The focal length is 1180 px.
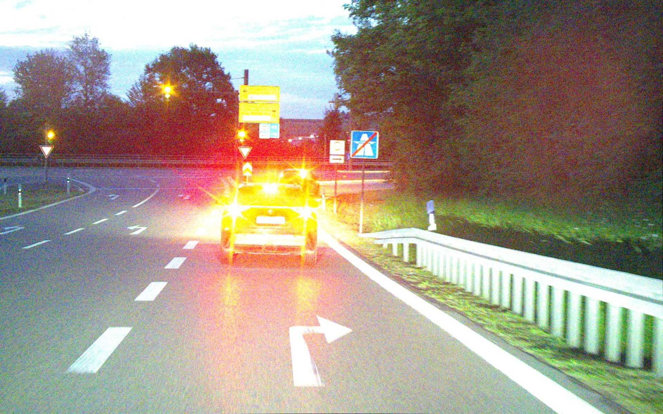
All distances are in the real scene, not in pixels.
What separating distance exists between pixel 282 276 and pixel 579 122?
7694mm

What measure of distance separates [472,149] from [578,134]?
39.5 ft

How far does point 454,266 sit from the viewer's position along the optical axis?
802 inches

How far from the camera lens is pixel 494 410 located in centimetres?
821

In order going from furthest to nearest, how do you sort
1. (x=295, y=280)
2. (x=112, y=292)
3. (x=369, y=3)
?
(x=369, y=3)
(x=295, y=280)
(x=112, y=292)

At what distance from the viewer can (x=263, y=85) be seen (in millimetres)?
73971

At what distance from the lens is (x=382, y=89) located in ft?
136

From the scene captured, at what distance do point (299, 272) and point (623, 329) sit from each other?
8946mm

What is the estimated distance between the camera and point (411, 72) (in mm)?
42930

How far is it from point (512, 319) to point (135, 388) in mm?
6559

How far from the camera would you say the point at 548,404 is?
8.52m

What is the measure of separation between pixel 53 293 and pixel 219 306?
2.93 m

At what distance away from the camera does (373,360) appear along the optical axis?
10555mm

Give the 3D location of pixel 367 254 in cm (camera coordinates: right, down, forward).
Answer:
(87, 118, 2717)

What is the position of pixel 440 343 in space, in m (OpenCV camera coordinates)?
(1.11, 1.39, 11.76)

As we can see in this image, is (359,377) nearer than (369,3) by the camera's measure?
Yes

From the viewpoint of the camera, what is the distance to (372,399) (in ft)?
28.3

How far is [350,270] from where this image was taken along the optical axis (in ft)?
72.2

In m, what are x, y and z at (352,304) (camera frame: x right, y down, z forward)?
(0.31, 1.35, 15.85)

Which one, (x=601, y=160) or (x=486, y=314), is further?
(x=601, y=160)

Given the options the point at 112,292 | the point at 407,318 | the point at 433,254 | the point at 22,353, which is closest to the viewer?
the point at 22,353

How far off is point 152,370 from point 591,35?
11408mm
